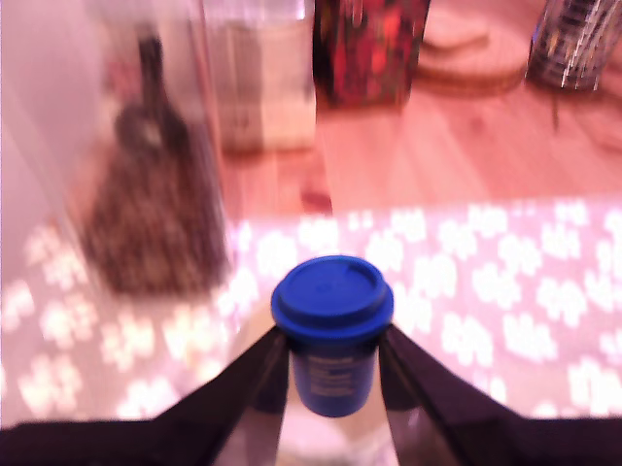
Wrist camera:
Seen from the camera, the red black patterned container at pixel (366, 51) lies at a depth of 453 mm.
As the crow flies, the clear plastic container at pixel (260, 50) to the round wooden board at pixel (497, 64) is 307 mm.
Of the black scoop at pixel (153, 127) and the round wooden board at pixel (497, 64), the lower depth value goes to the black scoop.
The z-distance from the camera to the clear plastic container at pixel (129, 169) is 220 mm.
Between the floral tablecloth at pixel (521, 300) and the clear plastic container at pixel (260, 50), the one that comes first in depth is the floral tablecloth.
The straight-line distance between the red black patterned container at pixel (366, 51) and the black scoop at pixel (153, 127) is 312 mm.
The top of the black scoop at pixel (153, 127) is 171 mm above the table.
